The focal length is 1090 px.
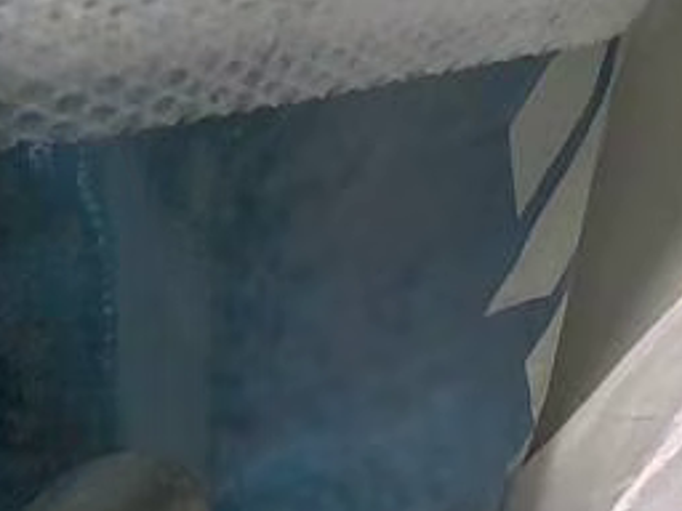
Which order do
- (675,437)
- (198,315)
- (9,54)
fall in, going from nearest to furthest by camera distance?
(9,54)
(198,315)
(675,437)

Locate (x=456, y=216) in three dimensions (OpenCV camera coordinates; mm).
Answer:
(46, -15, 427)

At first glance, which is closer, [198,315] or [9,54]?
[9,54]

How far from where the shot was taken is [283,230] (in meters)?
0.373

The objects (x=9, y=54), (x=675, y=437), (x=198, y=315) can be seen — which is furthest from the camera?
(x=675, y=437)

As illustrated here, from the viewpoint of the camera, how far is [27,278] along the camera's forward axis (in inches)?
12.31

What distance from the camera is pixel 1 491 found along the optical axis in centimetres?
34.4

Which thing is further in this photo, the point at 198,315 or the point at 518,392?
the point at 518,392

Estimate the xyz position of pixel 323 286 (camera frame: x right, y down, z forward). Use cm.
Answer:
(-0.6, 1.2, 40.2)

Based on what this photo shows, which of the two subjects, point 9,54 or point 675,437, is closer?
point 9,54

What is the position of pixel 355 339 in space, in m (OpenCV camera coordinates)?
(0.006, 0.034, 0.430)

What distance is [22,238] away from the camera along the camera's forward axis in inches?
12.03

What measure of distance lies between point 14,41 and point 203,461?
18.2 cm

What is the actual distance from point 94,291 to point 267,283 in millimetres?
71

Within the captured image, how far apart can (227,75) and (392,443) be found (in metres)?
0.218

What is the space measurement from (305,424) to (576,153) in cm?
15.9

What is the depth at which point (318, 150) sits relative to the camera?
1.186 feet

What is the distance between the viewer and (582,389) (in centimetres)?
62.5

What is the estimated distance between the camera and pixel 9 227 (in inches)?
11.91

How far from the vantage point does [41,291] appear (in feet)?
1.040

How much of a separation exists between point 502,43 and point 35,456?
0.202 m

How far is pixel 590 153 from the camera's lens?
45.7cm

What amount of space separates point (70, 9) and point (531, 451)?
452mm
